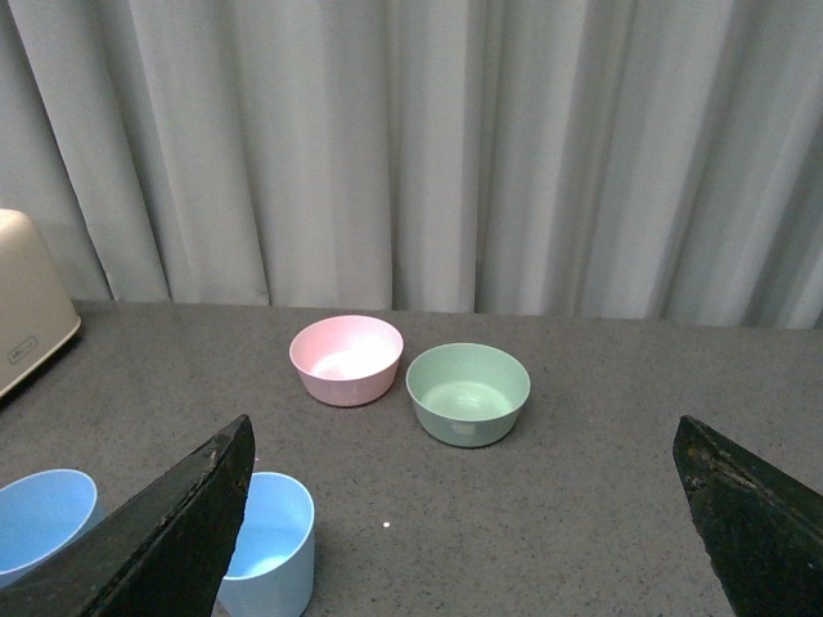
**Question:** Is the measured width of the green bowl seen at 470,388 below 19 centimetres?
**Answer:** Yes.

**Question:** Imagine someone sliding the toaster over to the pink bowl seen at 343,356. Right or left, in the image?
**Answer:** right

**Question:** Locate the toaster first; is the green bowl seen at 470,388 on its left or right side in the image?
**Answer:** right

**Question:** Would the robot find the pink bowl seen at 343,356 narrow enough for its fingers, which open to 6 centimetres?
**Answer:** No.

